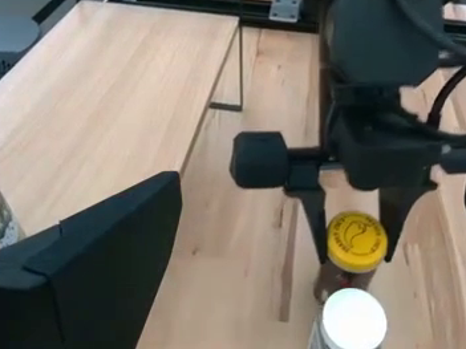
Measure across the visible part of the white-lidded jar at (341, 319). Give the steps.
Actual size ≈ 4.9 cm
Endpoints: (316, 319), (387, 319)
Size in pixels = 387 − 316 = 71 px
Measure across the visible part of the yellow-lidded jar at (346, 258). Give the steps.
Actual size ≈ 3.8 cm
Endpoints: (328, 254), (377, 265)
Size in pixels = √((377 − 328)² + (265 − 254)²) = 50 px
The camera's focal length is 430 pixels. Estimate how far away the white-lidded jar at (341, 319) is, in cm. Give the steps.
Depth = focal length × actual size / size in pixels = 430 × 4.9 / 71 = 29.7 cm
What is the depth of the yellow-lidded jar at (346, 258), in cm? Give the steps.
Depth = focal length × actual size / size in pixels = 430 × 3.8 / 50 = 32.7 cm
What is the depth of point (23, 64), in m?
0.420
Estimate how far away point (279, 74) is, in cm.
68.7
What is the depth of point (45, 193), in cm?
30.9
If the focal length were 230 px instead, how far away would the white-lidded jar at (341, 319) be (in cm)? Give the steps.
Depth = focal length × actual size / size in pixels = 230 × 4.9 / 71 = 15.9 cm
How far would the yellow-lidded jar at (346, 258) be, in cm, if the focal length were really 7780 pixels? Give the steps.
Depth = focal length × actual size / size in pixels = 7780 × 3.8 / 50 = 591.3 cm
